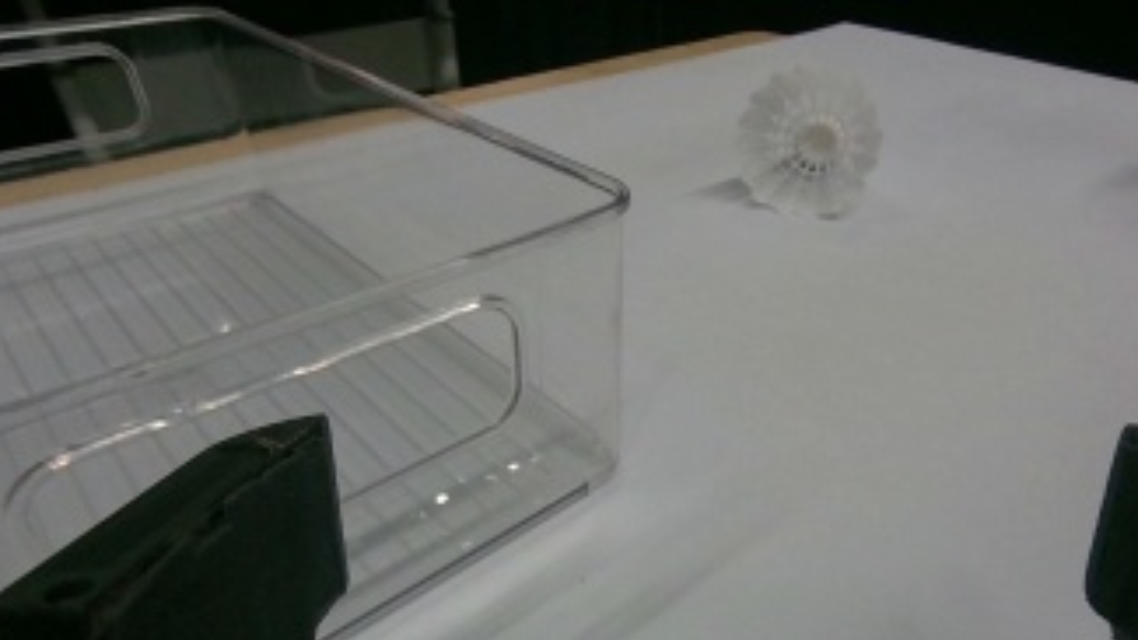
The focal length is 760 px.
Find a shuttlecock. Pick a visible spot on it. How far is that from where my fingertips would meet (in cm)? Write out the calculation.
Where the fingertips would meet: at (713, 463), depth: about 11.2 cm
Shuttlecock: at (810, 141), depth: about 33.4 cm
Ahead = object depth - fingertip depth = 33.4 - 11.2 = 22.2 cm
Right of the fingertips: about 6.4 cm
Down from the fingertips: about -12.9 cm
Straight-line distance = sqrt(ahead^2 + right^2 + down^2) = sqrt(22.2^2 + 6.4^2 + (-12.9)^2) = 26.5 cm
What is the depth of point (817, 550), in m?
0.183
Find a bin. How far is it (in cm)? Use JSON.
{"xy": [253, 351], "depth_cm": 11.6}
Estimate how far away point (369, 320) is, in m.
0.131
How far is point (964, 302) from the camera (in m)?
0.280
